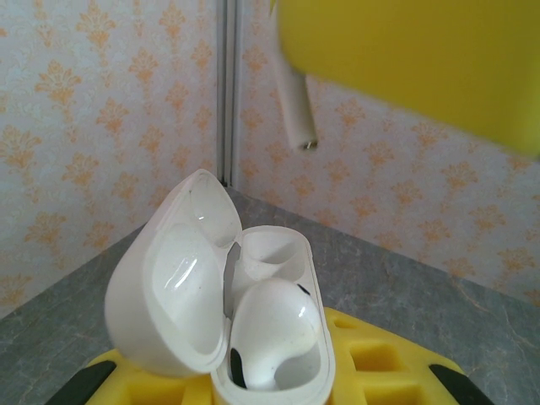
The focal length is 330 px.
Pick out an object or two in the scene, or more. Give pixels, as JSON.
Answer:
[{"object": "white charging case", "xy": [253, 278]}]

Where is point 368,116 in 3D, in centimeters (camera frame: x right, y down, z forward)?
(18.8, -15.8, 60.7)

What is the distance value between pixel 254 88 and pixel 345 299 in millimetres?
453

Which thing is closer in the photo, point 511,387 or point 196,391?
point 196,391

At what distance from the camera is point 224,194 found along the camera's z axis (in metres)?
0.092

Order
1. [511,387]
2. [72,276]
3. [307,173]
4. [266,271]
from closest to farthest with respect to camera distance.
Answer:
[266,271] → [511,387] → [72,276] → [307,173]

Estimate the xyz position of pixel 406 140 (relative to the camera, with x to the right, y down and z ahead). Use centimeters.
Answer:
(25.2, -11.3, 59.3)

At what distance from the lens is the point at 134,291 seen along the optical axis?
0.051 m

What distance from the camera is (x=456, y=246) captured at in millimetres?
637

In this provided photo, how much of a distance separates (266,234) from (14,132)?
43.4 cm

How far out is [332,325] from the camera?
0.074 m

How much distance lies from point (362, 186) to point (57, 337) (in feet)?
1.876

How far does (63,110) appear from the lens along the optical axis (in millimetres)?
436

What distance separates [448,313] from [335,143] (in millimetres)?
360

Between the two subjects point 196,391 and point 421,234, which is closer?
point 196,391

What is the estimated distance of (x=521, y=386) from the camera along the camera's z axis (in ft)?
1.426

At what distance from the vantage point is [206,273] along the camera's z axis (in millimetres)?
66

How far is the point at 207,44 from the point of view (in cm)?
63.3
